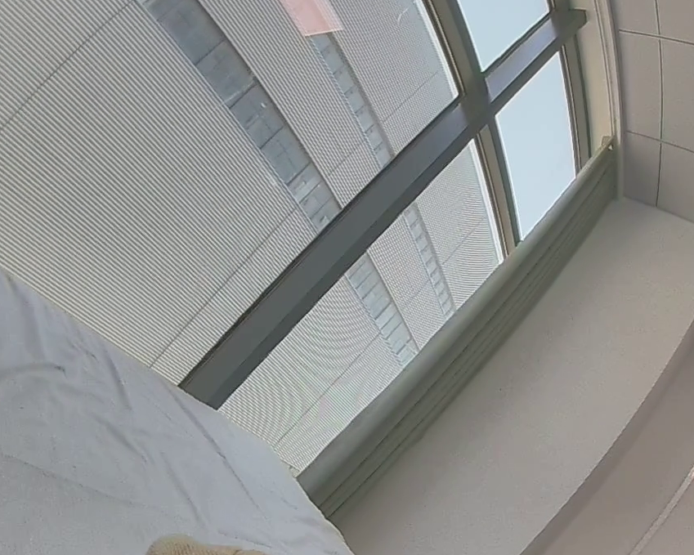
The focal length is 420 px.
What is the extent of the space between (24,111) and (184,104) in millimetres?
424

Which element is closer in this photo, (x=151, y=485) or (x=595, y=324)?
(x=151, y=485)

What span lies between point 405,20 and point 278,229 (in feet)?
2.98

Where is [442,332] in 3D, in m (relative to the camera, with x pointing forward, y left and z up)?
(1.985, -0.447, -0.241)

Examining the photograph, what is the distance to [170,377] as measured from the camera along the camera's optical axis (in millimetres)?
1342

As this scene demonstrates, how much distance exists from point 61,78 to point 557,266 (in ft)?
7.90

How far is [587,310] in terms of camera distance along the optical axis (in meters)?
2.24

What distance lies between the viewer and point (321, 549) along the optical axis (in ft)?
2.90

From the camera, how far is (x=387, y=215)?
1558 millimetres

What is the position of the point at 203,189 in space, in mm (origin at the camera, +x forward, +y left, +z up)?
(1237, 412, 276)

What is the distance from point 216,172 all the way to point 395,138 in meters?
0.74

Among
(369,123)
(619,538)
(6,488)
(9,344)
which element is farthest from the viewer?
(619,538)

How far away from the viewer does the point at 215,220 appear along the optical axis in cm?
129.5

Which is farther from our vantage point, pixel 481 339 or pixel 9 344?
pixel 481 339

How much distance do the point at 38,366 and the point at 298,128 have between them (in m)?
1.10

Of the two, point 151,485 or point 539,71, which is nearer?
point 151,485

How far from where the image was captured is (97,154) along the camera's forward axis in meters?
1.00

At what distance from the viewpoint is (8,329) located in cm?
53.5

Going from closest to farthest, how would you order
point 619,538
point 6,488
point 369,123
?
point 6,488 < point 369,123 < point 619,538

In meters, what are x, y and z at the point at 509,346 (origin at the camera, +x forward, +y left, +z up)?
(2.250, -0.878, -0.334)

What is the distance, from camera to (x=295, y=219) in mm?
1498

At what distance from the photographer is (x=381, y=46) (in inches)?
58.86

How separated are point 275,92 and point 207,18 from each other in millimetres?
299
